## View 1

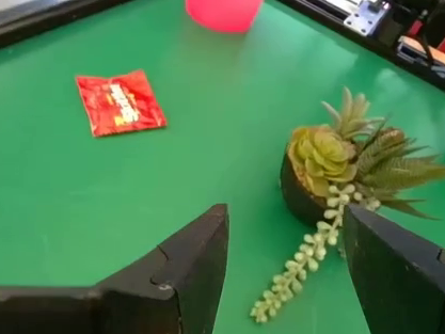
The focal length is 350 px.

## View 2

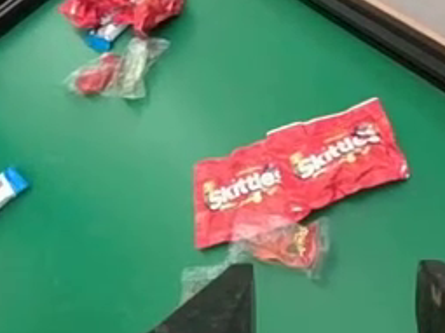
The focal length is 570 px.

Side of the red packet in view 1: left.
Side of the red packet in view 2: right.
